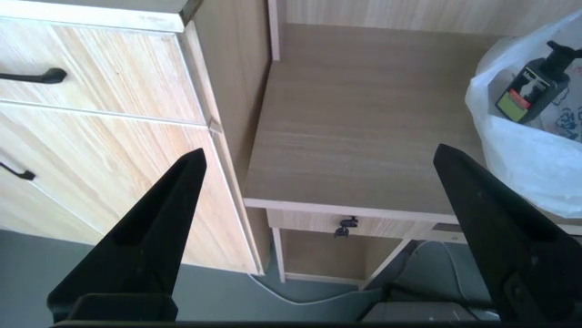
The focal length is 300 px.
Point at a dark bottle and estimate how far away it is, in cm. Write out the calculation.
Location: (542, 80)
Opposite edges: (525, 65), (557, 95)
Span in the image = sqrt((557 - 525)^2 + (95 - 65)^2) = 44 px
Actual span ≈ 6.8 cm
Depth = focal length * actual span / span in the image = 300 * 6.8 / 44 = 46.4 cm
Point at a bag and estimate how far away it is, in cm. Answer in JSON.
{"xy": [532, 151], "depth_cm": 39.5}
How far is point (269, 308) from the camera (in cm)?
103.0
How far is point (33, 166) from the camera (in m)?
0.584
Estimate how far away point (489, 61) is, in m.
0.492
